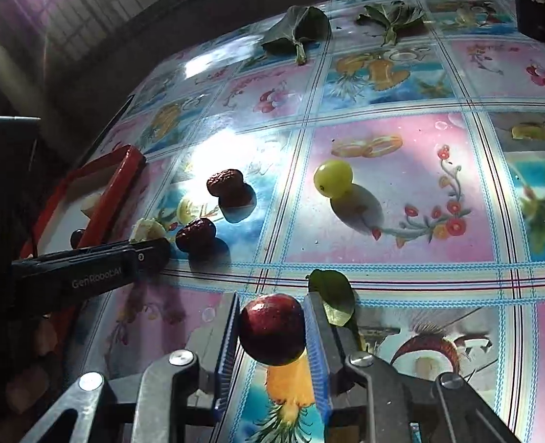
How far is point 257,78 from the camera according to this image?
0.355m

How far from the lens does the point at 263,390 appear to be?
13.7cm

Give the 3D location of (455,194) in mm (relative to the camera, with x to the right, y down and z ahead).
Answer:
(110, -17, 156)

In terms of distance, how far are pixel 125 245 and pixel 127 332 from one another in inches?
2.63

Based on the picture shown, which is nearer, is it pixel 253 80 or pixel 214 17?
pixel 253 80

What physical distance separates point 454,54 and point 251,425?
362 mm

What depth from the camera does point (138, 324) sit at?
0.197 metres

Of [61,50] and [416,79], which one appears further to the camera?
[61,50]

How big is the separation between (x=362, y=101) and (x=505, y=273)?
18.6 centimetres

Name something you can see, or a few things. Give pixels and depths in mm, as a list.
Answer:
- red plum (273, 328): 107 mm

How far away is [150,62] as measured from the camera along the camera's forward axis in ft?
4.528

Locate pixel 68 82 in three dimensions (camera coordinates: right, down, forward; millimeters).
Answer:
(-1402, -966, 1564)

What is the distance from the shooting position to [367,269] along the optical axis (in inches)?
6.10

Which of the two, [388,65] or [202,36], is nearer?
[388,65]

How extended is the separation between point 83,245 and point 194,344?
224 millimetres

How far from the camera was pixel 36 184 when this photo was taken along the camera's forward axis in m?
1.395

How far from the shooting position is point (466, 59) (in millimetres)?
224

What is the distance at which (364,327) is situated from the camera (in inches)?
5.40
